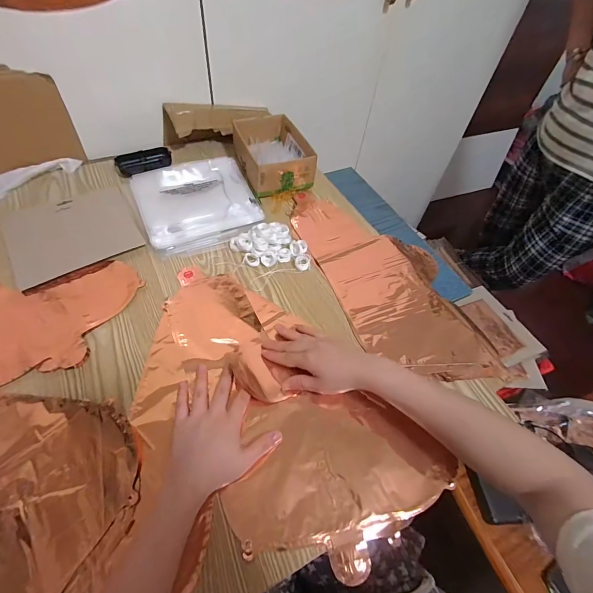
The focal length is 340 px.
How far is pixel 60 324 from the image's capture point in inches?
18.39

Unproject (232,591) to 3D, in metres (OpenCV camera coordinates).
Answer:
(-0.062, 0.283, 0.324)

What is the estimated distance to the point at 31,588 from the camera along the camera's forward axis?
0.309 m

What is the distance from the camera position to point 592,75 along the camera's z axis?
2.696 feet

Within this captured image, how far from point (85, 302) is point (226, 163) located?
0.402 m

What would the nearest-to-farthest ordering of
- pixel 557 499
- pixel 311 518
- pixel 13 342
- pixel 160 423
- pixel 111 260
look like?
pixel 557 499
pixel 311 518
pixel 160 423
pixel 13 342
pixel 111 260

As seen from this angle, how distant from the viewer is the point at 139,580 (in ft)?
0.958

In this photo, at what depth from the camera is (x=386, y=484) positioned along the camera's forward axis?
39.0 cm

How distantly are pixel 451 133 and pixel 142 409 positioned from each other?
1.424m

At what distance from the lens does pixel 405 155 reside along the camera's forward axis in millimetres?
1436

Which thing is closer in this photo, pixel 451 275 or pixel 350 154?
pixel 451 275

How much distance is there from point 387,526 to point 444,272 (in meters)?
0.428

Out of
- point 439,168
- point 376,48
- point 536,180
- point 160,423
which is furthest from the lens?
point 439,168

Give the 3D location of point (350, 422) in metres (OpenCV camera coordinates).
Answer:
(0.067, 0.159, 0.429)

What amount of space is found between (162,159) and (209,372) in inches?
19.53

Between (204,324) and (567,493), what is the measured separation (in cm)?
43.6

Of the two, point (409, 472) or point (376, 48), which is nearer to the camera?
point (409, 472)

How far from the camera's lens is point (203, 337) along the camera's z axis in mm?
475

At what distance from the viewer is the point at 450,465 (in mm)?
401

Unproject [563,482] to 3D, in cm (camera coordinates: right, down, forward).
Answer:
(24.1, 16.8, 31.6)

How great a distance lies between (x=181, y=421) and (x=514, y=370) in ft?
2.282

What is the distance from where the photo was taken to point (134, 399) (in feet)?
1.373

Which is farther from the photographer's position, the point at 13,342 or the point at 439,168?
the point at 439,168
